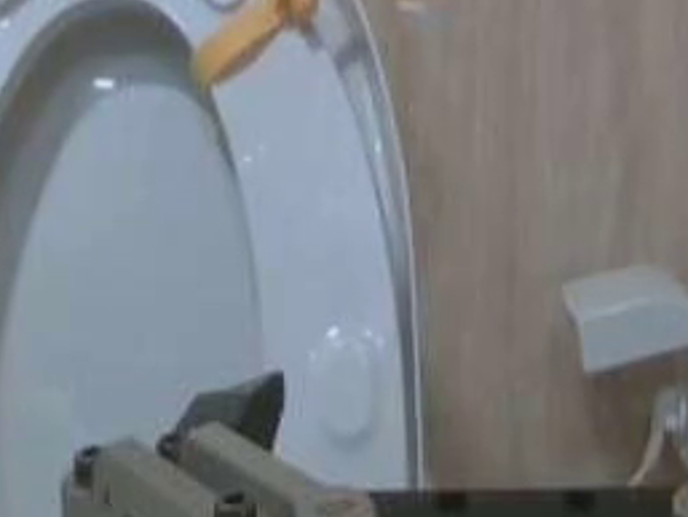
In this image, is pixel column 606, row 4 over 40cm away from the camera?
yes
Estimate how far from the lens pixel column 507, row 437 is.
Roughly 83.3cm from the viewpoint.
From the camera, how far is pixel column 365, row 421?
Maybe 48.3cm.
